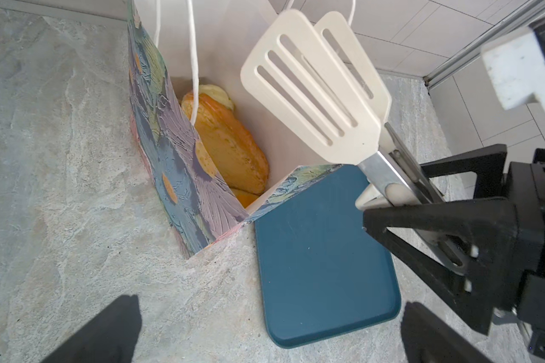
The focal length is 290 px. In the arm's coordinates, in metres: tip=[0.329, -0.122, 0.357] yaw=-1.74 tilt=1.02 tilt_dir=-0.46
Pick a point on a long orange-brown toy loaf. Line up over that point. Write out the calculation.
Long orange-brown toy loaf: at (239, 158)
Going straight down, the gripper lands at: (158, 310)
Offset right in the picture ≈ 0.053 m
Offset up in the picture ≈ 0.149 m
Picture right, in the arm's axes = (cos(yaw), sin(yaw)) = (cos(-1.74), sin(-1.74)) = (-0.168, -0.986)
Picture up, in the arm's axes = (-sin(yaw), cos(yaw)) = (0.986, -0.168)
Move = offset right * picture right + offset up * picture up = 0.053 * (-0.168, -0.986) + 0.149 * (0.986, -0.168) = (0.138, -0.077) m
Target = tip + move = (0.329, -0.122) + (0.138, -0.077) = (0.467, -0.199) m
Length of the move = sqrt(0.138^2 + (-0.077)^2) = 0.158 m
Already lined up (within 0.02 m)? 0.158 >= 0.02, so no
